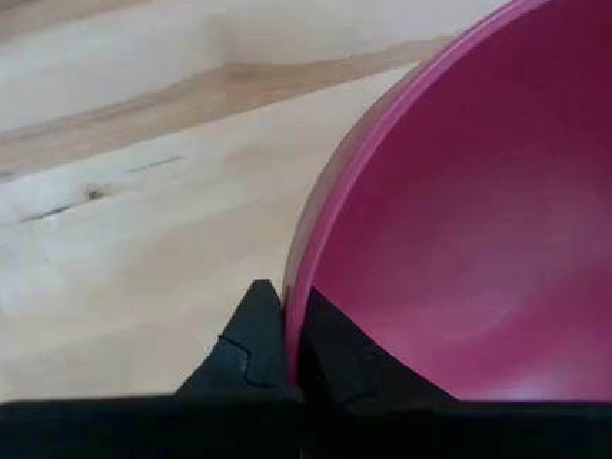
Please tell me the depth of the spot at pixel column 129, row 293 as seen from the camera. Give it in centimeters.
23.3 cm
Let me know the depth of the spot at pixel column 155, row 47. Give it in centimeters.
20.4 cm
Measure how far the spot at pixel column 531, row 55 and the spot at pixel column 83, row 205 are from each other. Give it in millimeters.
193 mm
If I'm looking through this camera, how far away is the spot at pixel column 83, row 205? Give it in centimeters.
21.6 cm
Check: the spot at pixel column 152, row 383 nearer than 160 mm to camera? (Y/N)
N
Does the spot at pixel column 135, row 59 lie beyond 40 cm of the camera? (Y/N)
N
